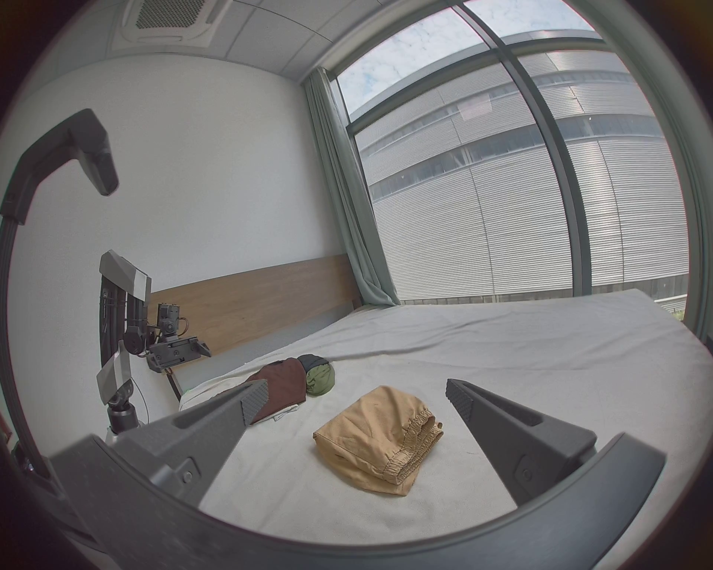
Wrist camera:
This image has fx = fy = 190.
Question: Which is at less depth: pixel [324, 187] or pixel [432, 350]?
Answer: pixel [432, 350]

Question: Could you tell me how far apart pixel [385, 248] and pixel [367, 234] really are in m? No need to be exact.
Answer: 0.2

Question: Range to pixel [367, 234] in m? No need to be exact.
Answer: 1.5

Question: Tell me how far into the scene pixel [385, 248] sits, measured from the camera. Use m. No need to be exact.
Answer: 1.5

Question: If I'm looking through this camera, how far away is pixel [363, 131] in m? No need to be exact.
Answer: 1.4

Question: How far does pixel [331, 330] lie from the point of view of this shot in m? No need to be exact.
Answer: 1.2

